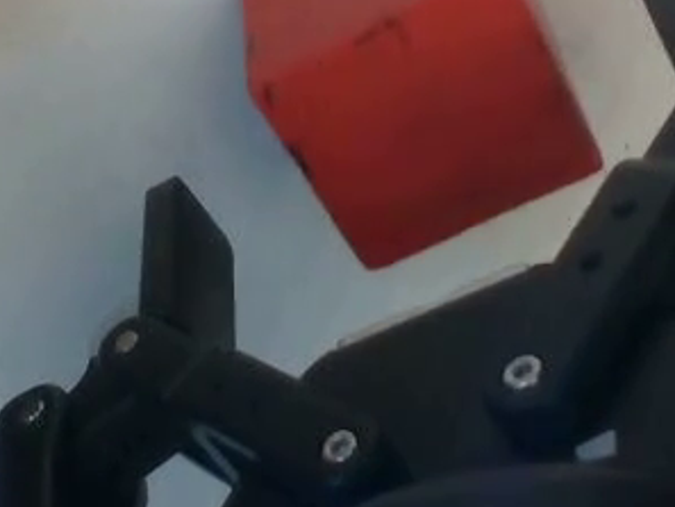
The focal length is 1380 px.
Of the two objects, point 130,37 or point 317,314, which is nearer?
point 130,37

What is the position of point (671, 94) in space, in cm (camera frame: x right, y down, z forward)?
(7.2, -3.4, 30.5)

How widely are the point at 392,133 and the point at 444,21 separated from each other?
0.073 feet

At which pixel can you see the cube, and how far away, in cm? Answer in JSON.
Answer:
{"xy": [401, 37], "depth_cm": 23.3}

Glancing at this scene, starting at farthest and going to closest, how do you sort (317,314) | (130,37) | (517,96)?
(317,314) → (130,37) → (517,96)

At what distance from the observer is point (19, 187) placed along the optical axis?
0.307 meters

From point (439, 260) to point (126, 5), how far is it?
0.097 meters

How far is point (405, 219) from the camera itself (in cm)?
25.5

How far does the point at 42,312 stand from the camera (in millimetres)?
329

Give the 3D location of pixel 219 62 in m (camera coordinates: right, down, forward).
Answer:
(-0.025, -0.040, 0.291)

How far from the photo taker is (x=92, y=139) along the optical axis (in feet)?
0.985

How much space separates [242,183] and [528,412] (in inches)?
7.09

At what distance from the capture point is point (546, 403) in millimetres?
137

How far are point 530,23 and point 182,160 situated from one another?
0.100m

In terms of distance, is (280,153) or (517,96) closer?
(517,96)

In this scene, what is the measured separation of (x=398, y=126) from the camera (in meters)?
0.243

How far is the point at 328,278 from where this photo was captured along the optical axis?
329 mm

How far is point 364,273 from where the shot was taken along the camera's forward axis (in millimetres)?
328
